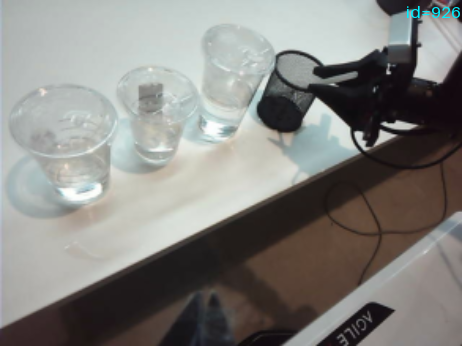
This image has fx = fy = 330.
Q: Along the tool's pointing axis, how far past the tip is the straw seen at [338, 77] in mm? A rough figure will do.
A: 401 millimetres
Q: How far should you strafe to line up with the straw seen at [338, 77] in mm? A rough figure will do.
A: right by 145 millimetres
